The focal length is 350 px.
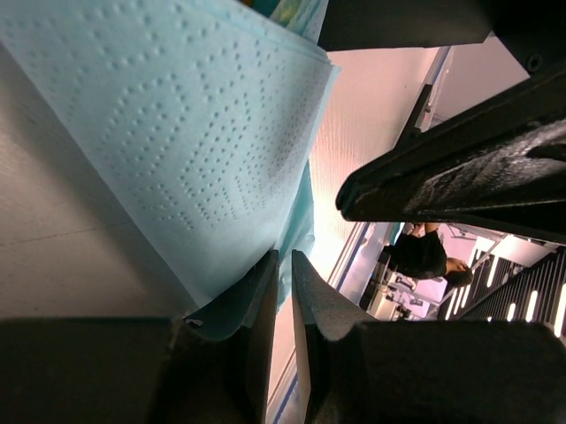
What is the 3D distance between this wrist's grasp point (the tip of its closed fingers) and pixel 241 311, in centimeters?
6.5

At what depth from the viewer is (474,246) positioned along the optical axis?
406.0 centimetres

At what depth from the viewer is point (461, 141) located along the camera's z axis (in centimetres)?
7.3

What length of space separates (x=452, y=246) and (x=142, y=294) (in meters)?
4.587

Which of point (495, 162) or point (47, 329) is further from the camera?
point (495, 162)

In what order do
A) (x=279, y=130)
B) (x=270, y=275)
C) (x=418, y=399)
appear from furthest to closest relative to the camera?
(x=270, y=275) > (x=279, y=130) > (x=418, y=399)

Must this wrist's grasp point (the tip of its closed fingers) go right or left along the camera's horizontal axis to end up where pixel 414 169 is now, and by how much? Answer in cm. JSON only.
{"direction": "right", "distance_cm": 3.4}

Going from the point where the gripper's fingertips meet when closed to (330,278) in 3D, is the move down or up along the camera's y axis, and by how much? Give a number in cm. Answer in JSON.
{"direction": "down", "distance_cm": 4.5}

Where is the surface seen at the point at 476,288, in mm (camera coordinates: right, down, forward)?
(3092, 1046, 5083)

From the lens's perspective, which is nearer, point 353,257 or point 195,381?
point 195,381

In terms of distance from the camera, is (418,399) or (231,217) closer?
(418,399)

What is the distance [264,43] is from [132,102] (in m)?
0.030

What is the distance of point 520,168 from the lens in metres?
0.071

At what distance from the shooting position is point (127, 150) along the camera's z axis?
6.4cm

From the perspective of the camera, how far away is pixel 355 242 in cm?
40.6

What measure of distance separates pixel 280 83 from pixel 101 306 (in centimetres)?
6.7

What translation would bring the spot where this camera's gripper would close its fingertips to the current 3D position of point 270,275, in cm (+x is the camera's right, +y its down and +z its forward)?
(0.2, 0.2, -3.1)

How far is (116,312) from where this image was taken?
0.087 m

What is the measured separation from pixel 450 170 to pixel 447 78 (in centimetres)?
73.0

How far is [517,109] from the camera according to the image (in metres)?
0.069

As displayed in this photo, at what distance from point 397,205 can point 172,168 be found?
0.171 feet

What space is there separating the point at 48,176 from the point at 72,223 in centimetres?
1.1

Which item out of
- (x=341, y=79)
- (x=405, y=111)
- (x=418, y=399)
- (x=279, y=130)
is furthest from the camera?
(x=405, y=111)

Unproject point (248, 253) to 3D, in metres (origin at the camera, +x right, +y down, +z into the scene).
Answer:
(-0.007, 0.012, 0.118)

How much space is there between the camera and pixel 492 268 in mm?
5060

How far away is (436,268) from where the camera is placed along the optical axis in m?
2.816

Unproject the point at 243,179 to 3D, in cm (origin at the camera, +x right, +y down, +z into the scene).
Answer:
(-0.7, -1.0, 9.2)
